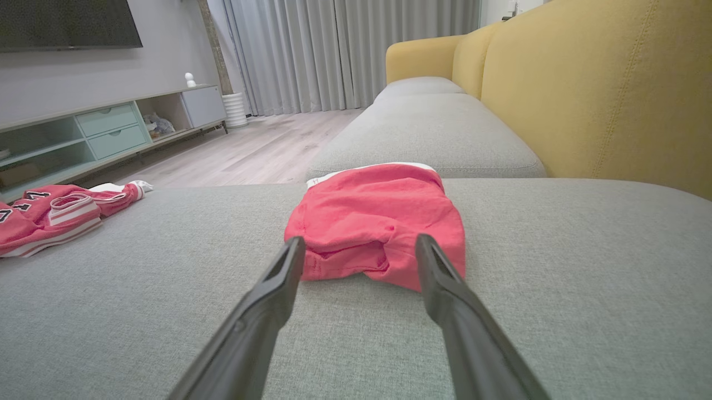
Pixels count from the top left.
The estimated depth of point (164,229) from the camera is 0.4 meters.
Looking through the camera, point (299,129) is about 2.8 meters away.
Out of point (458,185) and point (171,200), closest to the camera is point (458,185).
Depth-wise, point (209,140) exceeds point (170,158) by 0.4 meters.
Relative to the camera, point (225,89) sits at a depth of 3.1 meters.
